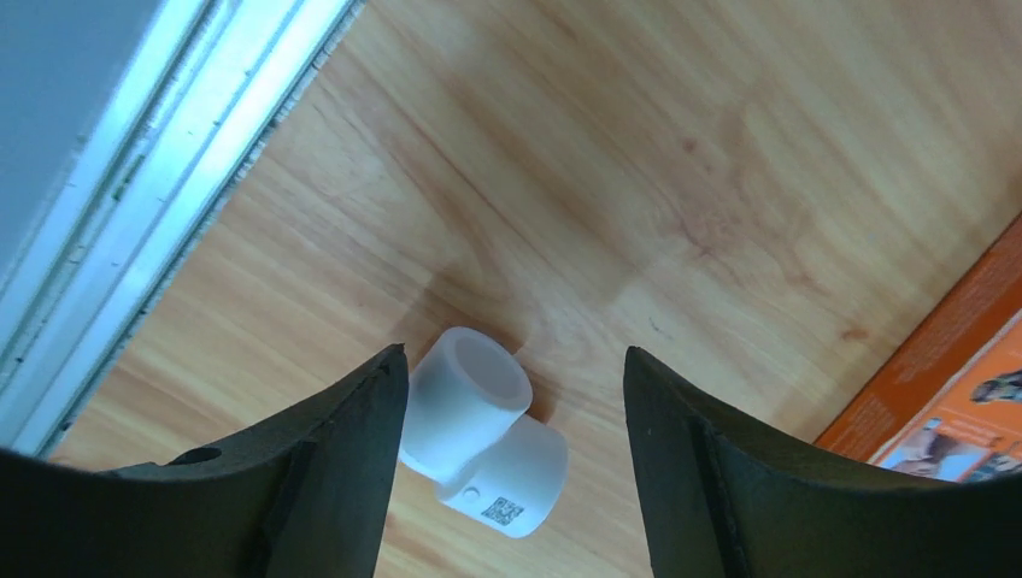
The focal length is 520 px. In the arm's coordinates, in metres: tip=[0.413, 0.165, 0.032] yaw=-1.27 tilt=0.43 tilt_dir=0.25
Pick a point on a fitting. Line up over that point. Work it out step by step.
Fitting: at (482, 431)
Spot straight below the gripper: (514, 316)
Offset right in the image ≈ -0.009 m
Offset up in the image ≈ -0.019 m
Image right, in the arm's axes = (cos(yaw), sin(yaw)) = (cos(-1.27), sin(-1.27)) = (0.296, -0.955)
Image up, in the arm's axes = (-sin(yaw), cos(yaw)) = (0.955, 0.296)
Move = offset right × image right + offset up × image up = -0.009 × (0.296, -0.955) + (-0.019) × (0.955, 0.296) = (-0.021, 0.003) m
Target = tip + move = (0.413, 0.165) + (-0.021, 0.003) = (0.392, 0.168) m
Distance to move = √((-0.021)² + 0.003²) = 0.021 m
Already lined up (within 0.02 m)? 0.021 ≥ 0.02, so no
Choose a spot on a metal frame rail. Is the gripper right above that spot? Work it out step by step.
Metal frame rail: at (145, 169)
Spot straight below the gripper: (514, 316)
Offset right in the image ≈ -0.105 m
Offset up in the image ≈ 0.047 m
Image right, in the arm's axes = (cos(yaw), sin(yaw)) = (cos(-1.27), sin(-1.27)) = (0.296, -0.955)
Image up, in the arm's axes = (-sin(yaw), cos(yaw)) = (0.955, 0.296)
Move = offset right × image right + offset up × image up = -0.105 × (0.296, -0.955) + 0.047 × (0.955, 0.296) = (0.014, 0.114) m
Target = tip + move = (0.413, 0.165) + (0.014, 0.114) = (0.427, 0.279) m
Distance to move = √(0.014² + 0.114²) = 0.115 m
Lined up (within 0.02 m)? 0.115 ≥ 0.02, so no
